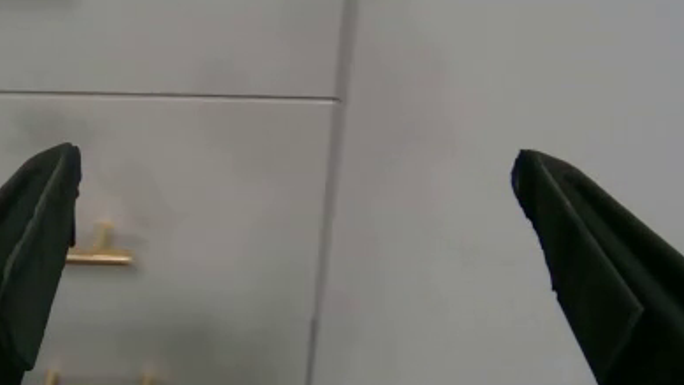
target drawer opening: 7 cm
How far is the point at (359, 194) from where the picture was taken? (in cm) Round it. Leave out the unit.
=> 39
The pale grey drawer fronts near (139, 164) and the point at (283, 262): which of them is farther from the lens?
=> point at (283, 262)
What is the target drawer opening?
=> The target drawer opening is 7 cm.
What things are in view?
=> In view are pale grey cabinet fronts, brass-coloured handles, a plain pale surface on the right and the gripper's dark fingers.
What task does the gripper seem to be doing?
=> It may be getting ready to open or close part of the cabinet, though it isn't holding anything yet.
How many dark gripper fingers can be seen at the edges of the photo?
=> There are two dark gripper fingers, one on each side.
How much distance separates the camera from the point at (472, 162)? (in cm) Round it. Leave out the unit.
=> 37
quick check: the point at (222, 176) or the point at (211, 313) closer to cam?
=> point at (222, 176)
